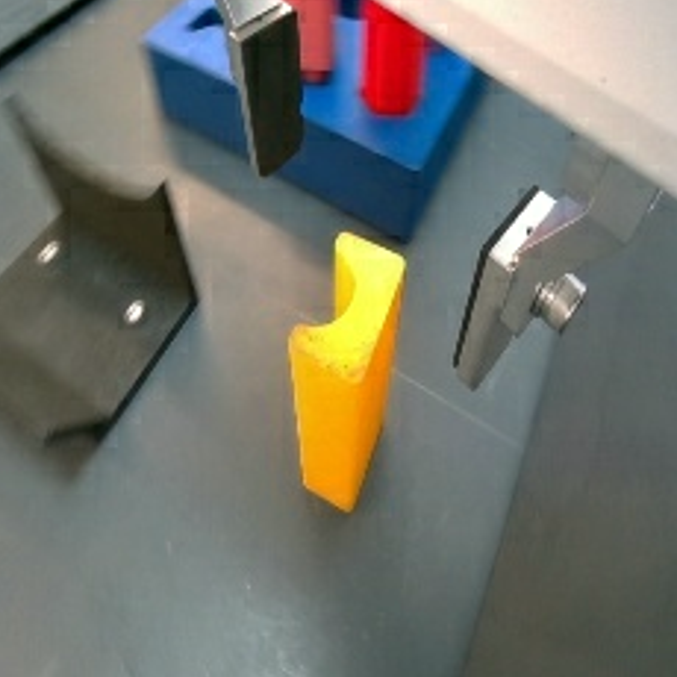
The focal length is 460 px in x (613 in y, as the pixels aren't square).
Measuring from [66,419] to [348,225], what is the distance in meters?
0.197

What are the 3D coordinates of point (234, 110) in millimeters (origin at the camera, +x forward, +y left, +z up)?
(334, 76, 125)

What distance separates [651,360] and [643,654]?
108 millimetres

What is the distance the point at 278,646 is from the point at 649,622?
15.1 cm

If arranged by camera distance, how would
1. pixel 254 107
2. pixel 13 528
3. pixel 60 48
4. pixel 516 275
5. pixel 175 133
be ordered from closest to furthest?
pixel 516 275, pixel 254 107, pixel 13 528, pixel 175 133, pixel 60 48

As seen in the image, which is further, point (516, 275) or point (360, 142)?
point (360, 142)

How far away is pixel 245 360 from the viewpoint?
0.919ft

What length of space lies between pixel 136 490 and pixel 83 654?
6.0cm

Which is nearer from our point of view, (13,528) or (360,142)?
(13,528)

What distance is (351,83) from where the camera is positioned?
318 mm

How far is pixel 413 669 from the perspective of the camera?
20.9cm

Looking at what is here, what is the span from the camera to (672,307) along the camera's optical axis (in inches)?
9.00

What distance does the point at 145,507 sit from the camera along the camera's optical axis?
0.241 meters

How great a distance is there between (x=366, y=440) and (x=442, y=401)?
0.076 m

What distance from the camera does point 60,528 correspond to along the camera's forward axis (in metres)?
0.236

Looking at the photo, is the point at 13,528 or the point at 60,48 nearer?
the point at 13,528

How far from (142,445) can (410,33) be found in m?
0.236

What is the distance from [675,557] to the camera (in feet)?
0.546

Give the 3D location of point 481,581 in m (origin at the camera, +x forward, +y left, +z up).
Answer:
(0.225, -0.070, -0.090)

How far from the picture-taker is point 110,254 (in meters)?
0.306

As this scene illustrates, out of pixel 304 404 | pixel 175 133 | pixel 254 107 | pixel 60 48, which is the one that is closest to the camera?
pixel 254 107

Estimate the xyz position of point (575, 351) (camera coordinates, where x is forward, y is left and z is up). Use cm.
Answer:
(26.0, -13.6, -0.6)

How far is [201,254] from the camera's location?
31.6 cm
